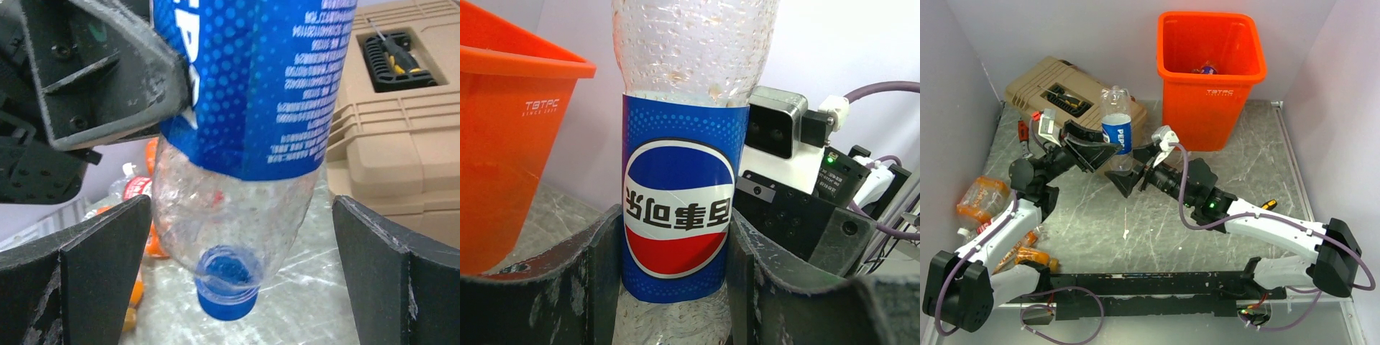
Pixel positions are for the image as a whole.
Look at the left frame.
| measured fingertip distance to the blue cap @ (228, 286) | 40 millimetres |
